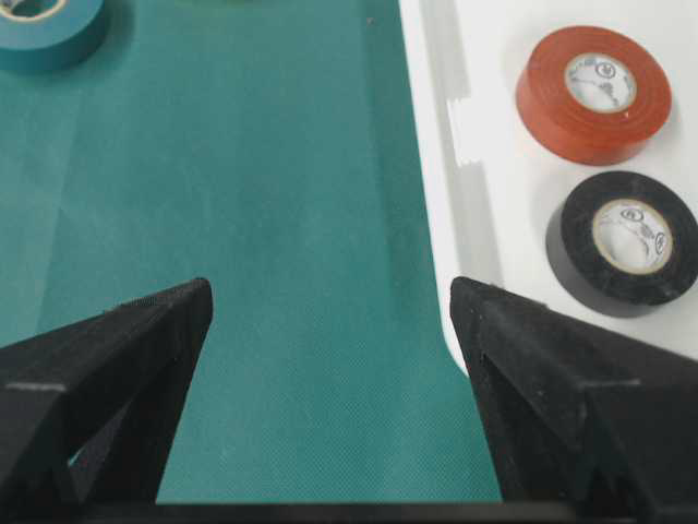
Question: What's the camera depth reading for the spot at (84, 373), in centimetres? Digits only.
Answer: 9.5

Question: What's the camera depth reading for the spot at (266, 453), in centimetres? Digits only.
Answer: 28.0

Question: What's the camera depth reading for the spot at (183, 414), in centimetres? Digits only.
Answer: 28.3

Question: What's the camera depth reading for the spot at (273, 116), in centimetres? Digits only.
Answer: 34.2

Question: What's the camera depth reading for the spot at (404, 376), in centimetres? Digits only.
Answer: 29.8

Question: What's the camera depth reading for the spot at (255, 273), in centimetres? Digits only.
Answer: 30.9

